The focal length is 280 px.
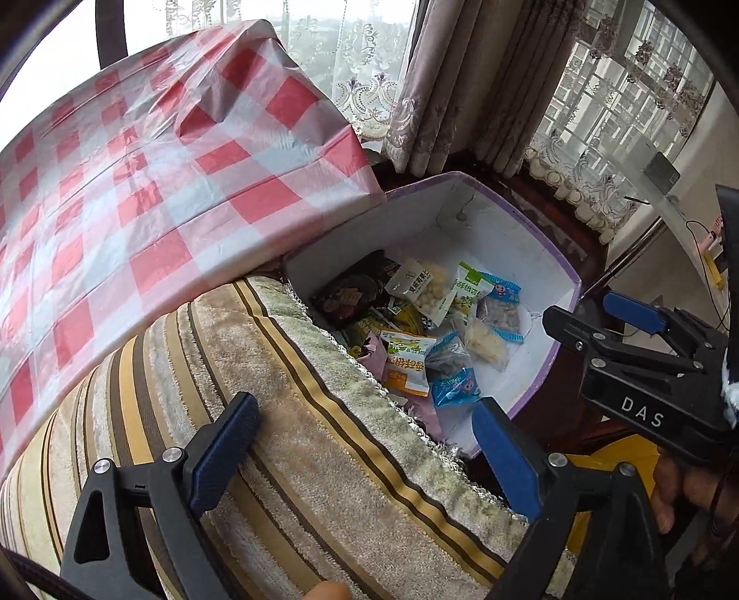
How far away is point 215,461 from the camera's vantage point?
0.070 metres

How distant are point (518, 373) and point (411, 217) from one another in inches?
10.34

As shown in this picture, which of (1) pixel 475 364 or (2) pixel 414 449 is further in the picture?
(1) pixel 475 364

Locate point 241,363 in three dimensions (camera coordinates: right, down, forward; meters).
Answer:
(-0.057, 0.021, 0.124)

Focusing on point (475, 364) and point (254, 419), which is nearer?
point (254, 419)

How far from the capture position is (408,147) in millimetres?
1012

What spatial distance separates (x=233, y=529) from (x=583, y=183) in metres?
1.833

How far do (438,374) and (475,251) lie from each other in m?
0.227

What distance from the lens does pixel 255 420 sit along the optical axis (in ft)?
0.333

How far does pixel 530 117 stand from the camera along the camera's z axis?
982 mm

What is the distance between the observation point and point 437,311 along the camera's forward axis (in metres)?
0.350

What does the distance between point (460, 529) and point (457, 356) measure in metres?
0.243

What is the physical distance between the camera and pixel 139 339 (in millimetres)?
131

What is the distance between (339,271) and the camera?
14.08 inches

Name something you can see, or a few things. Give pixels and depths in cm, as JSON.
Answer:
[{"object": "cracker packet", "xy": [485, 344], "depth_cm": 33.9}, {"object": "red-checked plastic cloth", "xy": [139, 194], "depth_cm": 22.8}, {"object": "striped cushion", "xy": [287, 439], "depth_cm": 10.2}]

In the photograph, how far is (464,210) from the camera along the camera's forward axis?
0.400 metres

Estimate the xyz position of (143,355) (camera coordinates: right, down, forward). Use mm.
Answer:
(-119, 20, 119)
